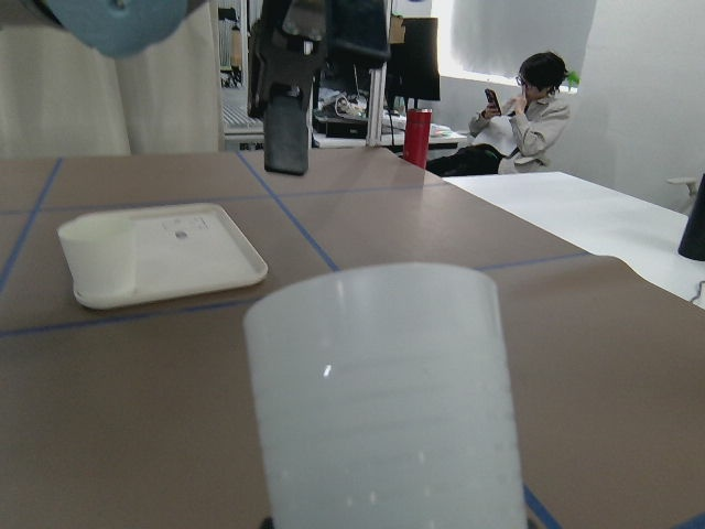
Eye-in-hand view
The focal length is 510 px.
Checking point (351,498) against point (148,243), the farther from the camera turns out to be point (148,243).
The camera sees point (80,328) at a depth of 52.2 centimetres.
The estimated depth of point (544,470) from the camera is 38.1 centimetres.
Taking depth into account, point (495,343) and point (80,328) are 51.6 centimetres apart.
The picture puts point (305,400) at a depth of 10.4 centimetres.
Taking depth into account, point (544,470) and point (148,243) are 59.0 centimetres apart.
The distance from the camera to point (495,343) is 11.4 centimetres.
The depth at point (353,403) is 9.9 centimetres.
